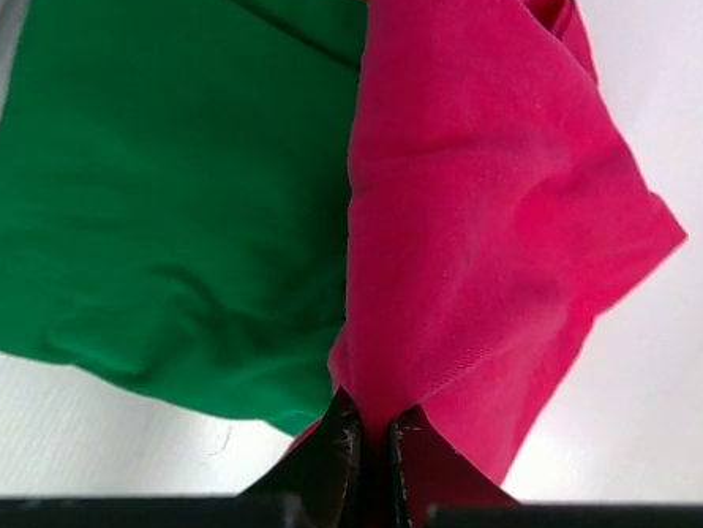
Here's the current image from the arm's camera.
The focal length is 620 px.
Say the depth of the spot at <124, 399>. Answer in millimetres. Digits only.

315

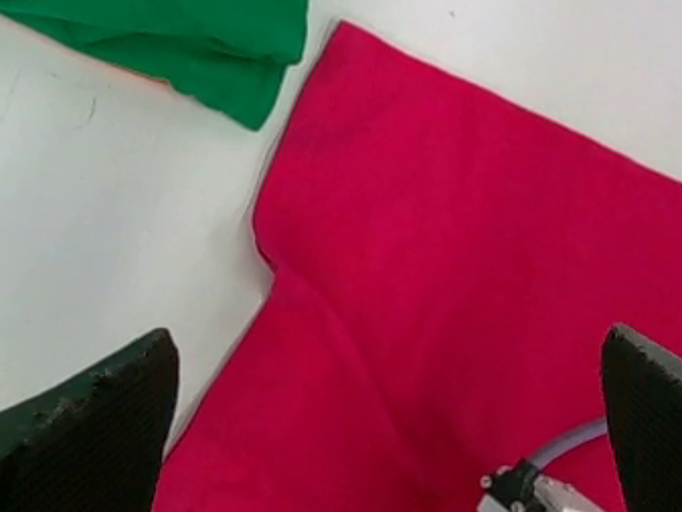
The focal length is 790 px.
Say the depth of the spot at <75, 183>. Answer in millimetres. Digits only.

436

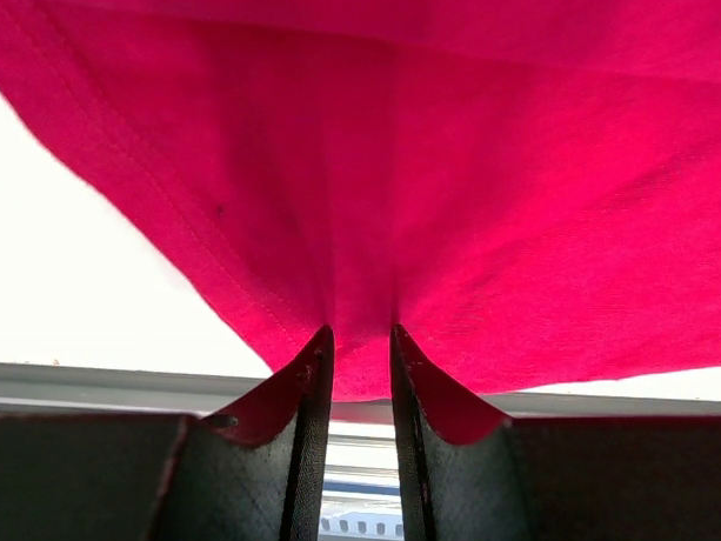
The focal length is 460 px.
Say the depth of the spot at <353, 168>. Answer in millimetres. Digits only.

115

